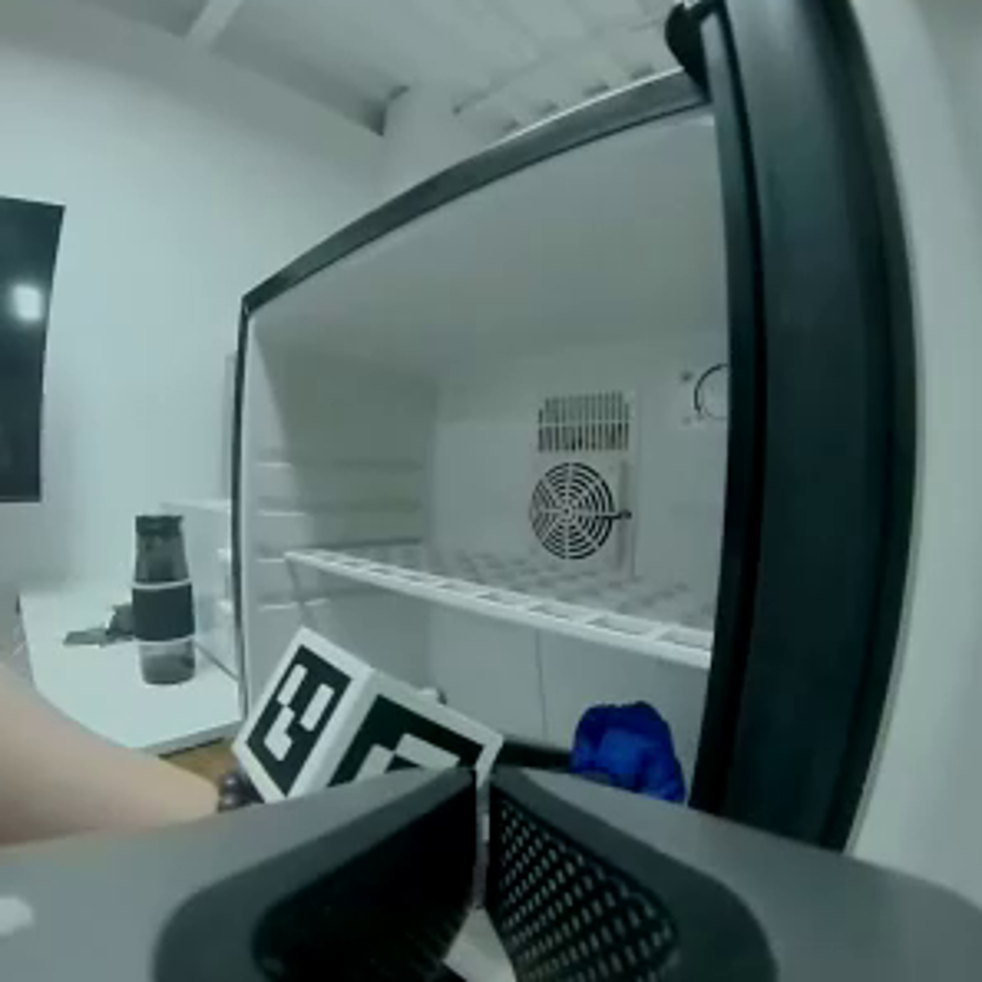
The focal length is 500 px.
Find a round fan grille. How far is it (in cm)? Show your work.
Location: (576, 510)
Opposite edges: (549, 553), (596, 469)
Size in the image = √((596 - 549)² + (553 - 469)²) = 96 px
Real size ≈ 8.2 cm
Distance from the camera = focal length × real size / size in the image = 500 × 8.2 / 96 = 42.7 cm
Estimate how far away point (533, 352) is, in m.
0.427
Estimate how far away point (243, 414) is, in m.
0.383
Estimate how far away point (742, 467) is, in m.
0.098
